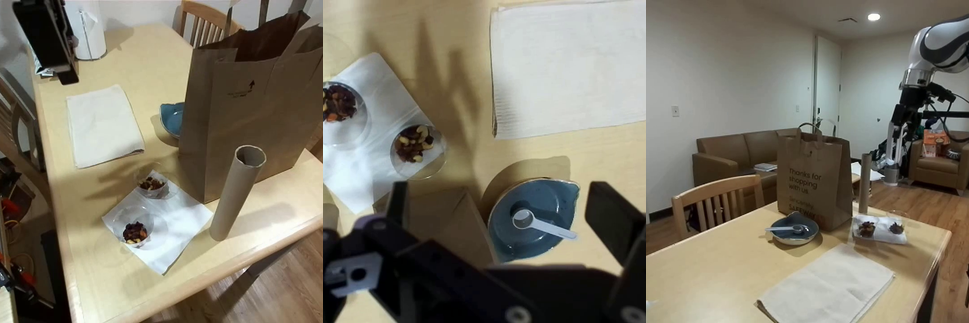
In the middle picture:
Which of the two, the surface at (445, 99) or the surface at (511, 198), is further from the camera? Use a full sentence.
Comparing how far the surface at (445, 99) and the surface at (511, 198) are from the camera, the farther is the surface at (511, 198).
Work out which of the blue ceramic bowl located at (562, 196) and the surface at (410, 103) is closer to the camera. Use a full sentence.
Of the surface at (410, 103) and the blue ceramic bowl located at (562, 196), the one nearer the lens is the surface at (410, 103).
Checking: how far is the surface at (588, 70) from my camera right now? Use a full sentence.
The z-distance from the camera to the surface at (588, 70) is 598 mm.
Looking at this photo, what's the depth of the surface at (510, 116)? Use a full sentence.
The surface at (510, 116) is at a depth of 583 mm.
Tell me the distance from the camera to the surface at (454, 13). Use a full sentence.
From the lens, the surface at (454, 13) is about 487 mm away.
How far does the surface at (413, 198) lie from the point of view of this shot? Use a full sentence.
The image puts the surface at (413, 198) at a depth of 573 mm.
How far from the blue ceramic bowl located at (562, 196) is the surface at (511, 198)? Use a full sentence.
The 3D distance between the surface at (511, 198) and the blue ceramic bowl located at (562, 196) comes to 107 mm.
